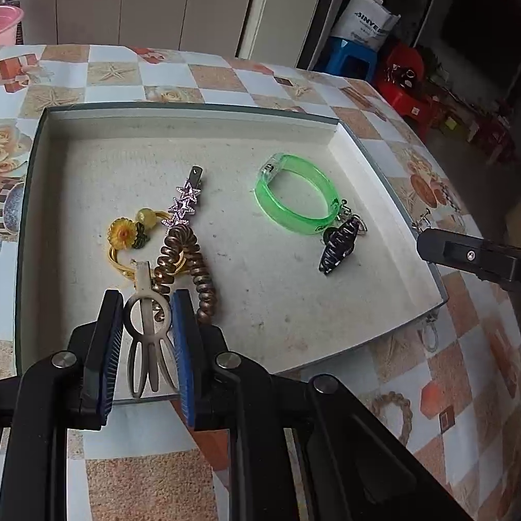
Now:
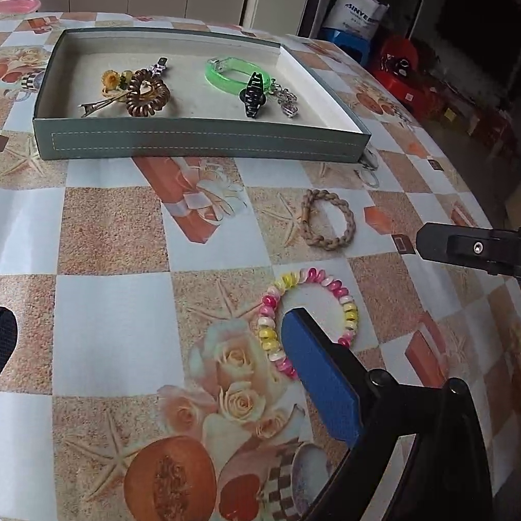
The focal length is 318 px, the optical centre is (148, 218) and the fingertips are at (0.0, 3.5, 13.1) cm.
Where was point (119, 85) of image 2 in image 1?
[135, 240]
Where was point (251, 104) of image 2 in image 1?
[329, 264]
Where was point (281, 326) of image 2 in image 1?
out of view
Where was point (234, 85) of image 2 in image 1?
[298, 219]
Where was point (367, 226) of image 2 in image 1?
[421, 415]
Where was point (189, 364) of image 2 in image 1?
out of view
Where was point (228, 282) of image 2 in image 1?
out of view
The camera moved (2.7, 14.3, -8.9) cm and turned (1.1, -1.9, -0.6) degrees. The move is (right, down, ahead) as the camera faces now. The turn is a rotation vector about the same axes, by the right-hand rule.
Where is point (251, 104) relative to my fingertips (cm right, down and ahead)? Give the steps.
Same point in image 1: (329, 264)
Lens distortion: too large to triangulate
Depth ≈ 27.4 cm
Right of the camera ≈ 9.7 cm
Down from the camera ≈ -10.7 cm
Offset = (right, down, depth) - fingertips = (9.7, -10.7, 27.4) - (0.0, 3.5, 13.1) = (9.7, -14.2, 14.3) cm
Between the fingers? no
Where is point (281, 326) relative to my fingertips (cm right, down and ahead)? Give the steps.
Same point in image 1: out of view, so can't triangulate
Depth ≈ 15.7 cm
Right of the camera ≈ 7.3 cm
Down from the camera ≈ 6.0 cm
Offset = (right, down, depth) - fingertips = (7.3, 6.0, 15.7) - (0.0, 3.5, 13.1) = (7.3, 2.5, 2.6) cm
Between the fingers? no
